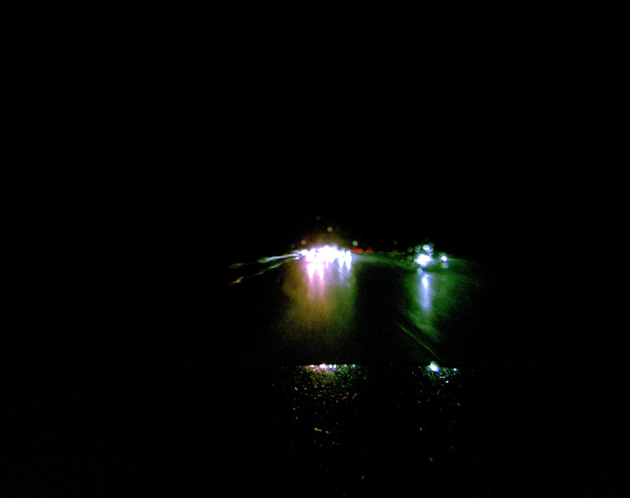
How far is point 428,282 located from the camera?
33.3 ft

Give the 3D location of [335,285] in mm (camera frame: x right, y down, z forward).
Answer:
(891, 1543, 10171)

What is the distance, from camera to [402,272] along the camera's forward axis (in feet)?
46.9

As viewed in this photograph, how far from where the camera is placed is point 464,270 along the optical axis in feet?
47.8

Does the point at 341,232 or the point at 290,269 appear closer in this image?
the point at 341,232

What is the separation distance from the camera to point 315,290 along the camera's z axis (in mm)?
9081

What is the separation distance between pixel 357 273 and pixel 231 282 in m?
7.78

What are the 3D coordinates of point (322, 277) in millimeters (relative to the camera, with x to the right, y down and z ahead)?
(406, 1538, 13341)

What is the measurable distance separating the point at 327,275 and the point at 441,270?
25.2ft

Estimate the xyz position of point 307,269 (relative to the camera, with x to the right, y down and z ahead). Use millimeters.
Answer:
(-768, 1515, 18762)

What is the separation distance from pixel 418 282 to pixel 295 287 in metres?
5.63

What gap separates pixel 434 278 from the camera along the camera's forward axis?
11272 mm

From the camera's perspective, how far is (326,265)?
71.5ft

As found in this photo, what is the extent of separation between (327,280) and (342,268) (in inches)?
274

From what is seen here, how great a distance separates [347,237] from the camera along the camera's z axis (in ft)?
11.4

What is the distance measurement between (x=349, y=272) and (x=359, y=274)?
1433 millimetres

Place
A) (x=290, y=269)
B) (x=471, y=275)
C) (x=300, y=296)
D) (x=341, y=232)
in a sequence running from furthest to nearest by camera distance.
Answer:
(x=290, y=269), (x=471, y=275), (x=300, y=296), (x=341, y=232)

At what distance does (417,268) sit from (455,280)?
5899 mm

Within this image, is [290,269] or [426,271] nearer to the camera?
[426,271]

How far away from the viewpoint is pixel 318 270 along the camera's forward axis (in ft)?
57.8

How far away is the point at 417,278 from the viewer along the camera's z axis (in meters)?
11.3

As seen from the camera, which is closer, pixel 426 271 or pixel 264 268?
pixel 426 271

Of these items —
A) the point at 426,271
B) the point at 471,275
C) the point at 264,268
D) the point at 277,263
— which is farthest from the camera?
the point at 277,263
